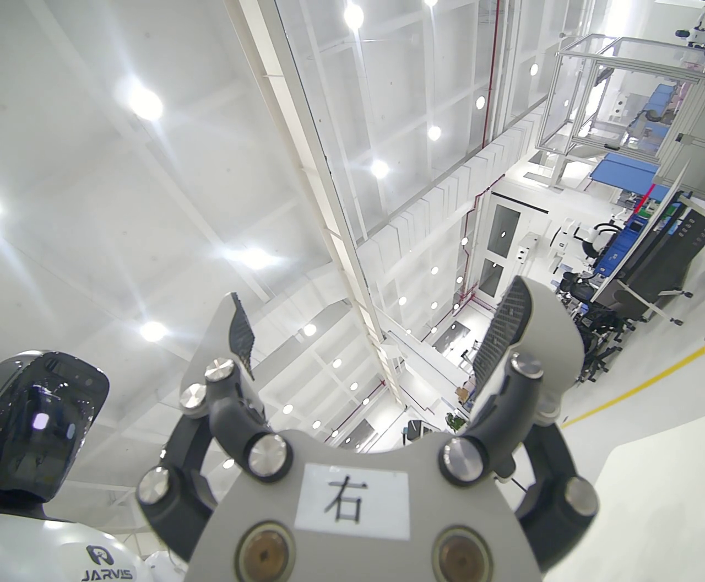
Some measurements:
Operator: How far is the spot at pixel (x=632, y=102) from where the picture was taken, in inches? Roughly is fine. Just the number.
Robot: 101
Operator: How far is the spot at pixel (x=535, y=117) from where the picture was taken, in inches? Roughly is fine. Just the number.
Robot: 198
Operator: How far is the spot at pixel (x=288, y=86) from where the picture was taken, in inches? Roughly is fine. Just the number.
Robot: 104
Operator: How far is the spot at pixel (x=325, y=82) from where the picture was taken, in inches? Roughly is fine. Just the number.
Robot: 126
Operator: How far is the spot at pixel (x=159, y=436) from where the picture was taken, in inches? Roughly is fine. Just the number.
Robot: 139
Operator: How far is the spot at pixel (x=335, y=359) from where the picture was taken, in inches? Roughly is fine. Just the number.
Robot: 214
